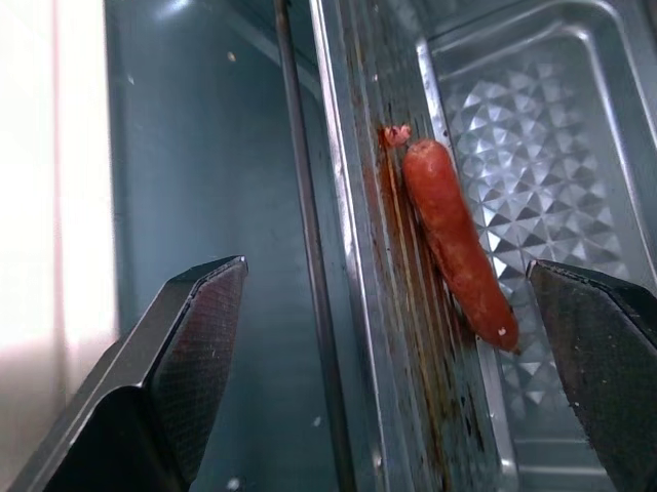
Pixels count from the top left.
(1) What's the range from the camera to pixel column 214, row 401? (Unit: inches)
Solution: 3 inches.
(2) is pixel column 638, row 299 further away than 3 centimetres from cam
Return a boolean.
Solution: True
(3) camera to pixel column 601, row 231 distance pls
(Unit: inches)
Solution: 7 inches.
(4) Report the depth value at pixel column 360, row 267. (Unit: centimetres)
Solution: 9 centimetres.
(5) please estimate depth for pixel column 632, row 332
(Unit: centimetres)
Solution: 7 centimetres.
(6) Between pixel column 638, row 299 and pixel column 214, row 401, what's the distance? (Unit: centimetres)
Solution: 8 centimetres.
